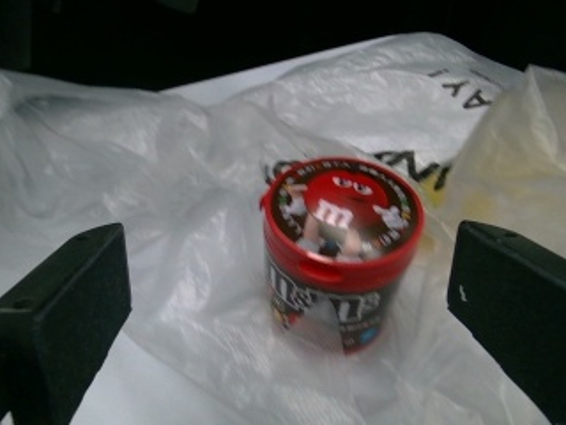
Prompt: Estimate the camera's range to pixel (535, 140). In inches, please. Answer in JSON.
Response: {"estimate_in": 5.8}

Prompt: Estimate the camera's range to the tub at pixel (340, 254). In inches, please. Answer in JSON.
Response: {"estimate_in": 5.6}

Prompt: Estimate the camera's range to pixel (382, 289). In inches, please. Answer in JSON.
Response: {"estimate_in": 6.1}

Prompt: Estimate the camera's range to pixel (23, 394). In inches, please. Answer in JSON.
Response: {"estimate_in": 2.3}

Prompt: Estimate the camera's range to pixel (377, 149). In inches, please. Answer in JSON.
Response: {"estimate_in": 10.5}

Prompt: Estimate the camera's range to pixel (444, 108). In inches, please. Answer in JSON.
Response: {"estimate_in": 10.2}

